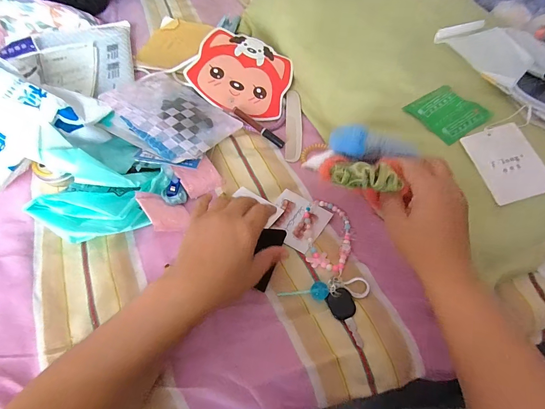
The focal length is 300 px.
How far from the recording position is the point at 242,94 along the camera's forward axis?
50.6 cm

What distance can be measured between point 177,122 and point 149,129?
4.1 cm

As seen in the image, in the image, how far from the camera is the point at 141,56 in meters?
0.61

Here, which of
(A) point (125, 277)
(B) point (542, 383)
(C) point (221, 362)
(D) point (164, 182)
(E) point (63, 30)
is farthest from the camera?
(E) point (63, 30)

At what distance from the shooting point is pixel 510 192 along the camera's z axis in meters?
0.33

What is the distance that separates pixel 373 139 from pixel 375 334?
0.692 ft

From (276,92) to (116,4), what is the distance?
0.55 m

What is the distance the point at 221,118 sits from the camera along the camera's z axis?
0.47 m

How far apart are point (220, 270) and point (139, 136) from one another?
0.898ft

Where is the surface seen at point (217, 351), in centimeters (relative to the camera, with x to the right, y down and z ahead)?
(-5.6, 15.2, 30.0)

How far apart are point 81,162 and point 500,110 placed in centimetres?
52.1

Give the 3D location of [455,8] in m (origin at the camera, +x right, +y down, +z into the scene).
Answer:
(0.331, -0.353, 0.543)

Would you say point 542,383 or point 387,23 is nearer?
point 542,383

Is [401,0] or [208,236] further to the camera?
[401,0]

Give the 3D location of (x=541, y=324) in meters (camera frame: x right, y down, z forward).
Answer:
(0.317, 0.141, 0.343)

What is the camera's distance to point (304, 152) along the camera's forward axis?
1.553 ft

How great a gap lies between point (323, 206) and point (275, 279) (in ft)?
0.42

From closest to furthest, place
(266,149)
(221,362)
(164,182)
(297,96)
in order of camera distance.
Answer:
1. (221,362)
2. (164,182)
3. (266,149)
4. (297,96)

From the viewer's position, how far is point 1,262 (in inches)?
13.63

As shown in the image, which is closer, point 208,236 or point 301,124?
point 208,236

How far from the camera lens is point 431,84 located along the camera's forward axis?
43.4 cm

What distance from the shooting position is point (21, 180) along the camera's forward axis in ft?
1.34

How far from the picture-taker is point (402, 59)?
1.519 feet
